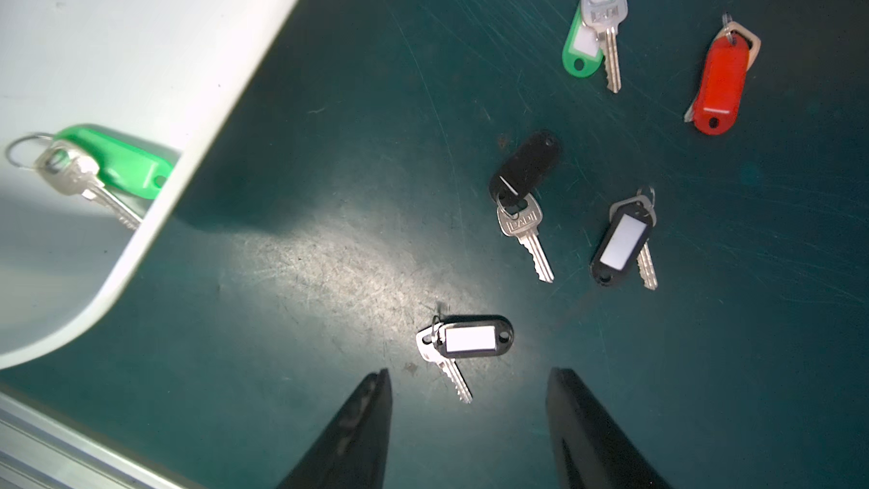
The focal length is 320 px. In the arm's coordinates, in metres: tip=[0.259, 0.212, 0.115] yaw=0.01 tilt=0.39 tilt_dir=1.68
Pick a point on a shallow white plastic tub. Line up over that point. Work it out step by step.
Shallow white plastic tub: pixel (126, 12)
Spot straight below the gripper: (476, 295)
Error right in the image ≈ -0.187 m
Error up in the image ≈ 0.147 m
Image right, in the arm's axes = (cos(yaw), sin(yaw)) = (cos(0.01), sin(0.01)) = (1.000, 0.010)
Image up, in the arm's axes = (-sin(yaw), cos(yaw)) = (-0.010, 1.000)
Move = error right × image right + error up × image up = -0.187 × (1.000, 0.010) + 0.147 × (-0.010, 1.000) = (-0.188, 0.145) m
Target = tip + move = (0.259, 0.212) + (-0.188, 0.145) = (0.071, 0.357) m
Length of the move = √((-0.188)² + 0.145²) = 0.237 m
Lined up before the move (within 0.02 m)? 0.237 ≥ 0.02, so no
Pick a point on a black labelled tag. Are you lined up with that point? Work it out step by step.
Black labelled tag: pixel (471, 340)
Spot straight below the gripper: (476, 295)
Error right in the image ≈ -0.003 m
Error up in the image ≈ -0.026 m
Image right, in the arm's axes = (cos(yaw), sin(yaw)) = (cos(0.01), sin(0.01)) = (1.000, 0.010)
Image up, in the arm's axes = (-sin(yaw), cos(yaw)) = (-0.010, 1.000)
Move = error right × image right + error up × image up = -0.003 × (1.000, 0.010) + (-0.026) × (-0.010, 1.000) = (-0.003, -0.026) m
Target = tip + move = (0.259, 0.212) + (-0.003, -0.026) = (0.256, 0.186) m
Length of the move = √((-0.003)² + (-0.026)²) = 0.026 m
Lined up (within 0.02 m)? 0.026 ≥ 0.02, so no
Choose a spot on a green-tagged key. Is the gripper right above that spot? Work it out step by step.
Green-tagged key: pixel (589, 35)
Spot straight below the gripper: (476, 295)
Error right in the image ≈ 0.061 m
Error up in the image ≈ 0.140 m
Image right, in the arm's axes = (cos(yaw), sin(yaw)) = (cos(0.01), sin(0.01)) = (1.000, 0.010)
Image up, in the arm's axes = (-sin(yaw), cos(yaw)) = (-0.010, 1.000)
Move = error right × image right + error up × image up = 0.061 × (1.000, 0.010) + 0.140 × (-0.010, 1.000) = (0.060, 0.141) m
Target = tip + move = (0.259, 0.212) + (0.060, 0.141) = (0.319, 0.353) m
Length of the move = √(0.060² + 0.141²) = 0.153 m
Lined up (within 0.02 m)? 0.153 ≥ 0.02, so no
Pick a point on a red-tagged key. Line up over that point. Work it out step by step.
Red-tagged key: pixel (722, 82)
Spot straight below the gripper: (476, 295)
Error right in the image ≈ 0.132 m
Error up in the image ≈ 0.115 m
Image right, in the arm's axes = (cos(yaw), sin(yaw)) = (cos(0.01), sin(0.01)) = (1.000, 0.010)
Image up, in the arm's axes = (-sin(yaw), cos(yaw)) = (-0.010, 1.000)
Move = error right × image right + error up × image up = 0.132 × (1.000, 0.010) + 0.115 × (-0.010, 1.000) = (0.131, 0.116) m
Target = tip + move = (0.259, 0.212) + (0.131, 0.116) = (0.390, 0.328) m
Length of the move = √(0.131² + 0.116²) = 0.175 m
Lined up before the move (within 0.02 m)? 0.175 ≥ 0.02, so no
